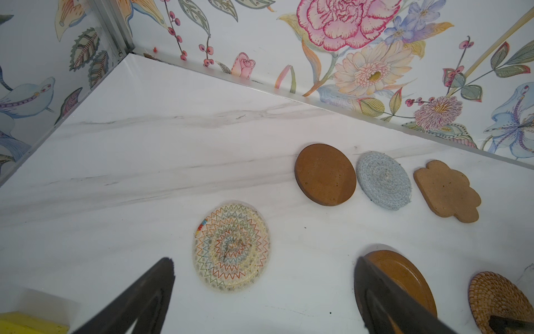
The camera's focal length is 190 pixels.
**Does the plain dark brown disc coaster at (325, 174) lie closer than 100 millimetres to the tips of the claw? Write 1 for yes and 0 for no.**
0

**Along the tool's pointing axis, how far past the tip is the tan flower-shaped coaster at (447, 191)? Roughly is fine.**
226 millimetres.

**How far is the grey woven coaster at (383, 181) beyond where the jaws currently end, along the gripper axis? Roughly is fine.**
224 millimetres.

**How much does the wrist need to advance for the fingertips to be even with the cream woven coaster at (230, 247)? Roughly is fine.**
114 millimetres.

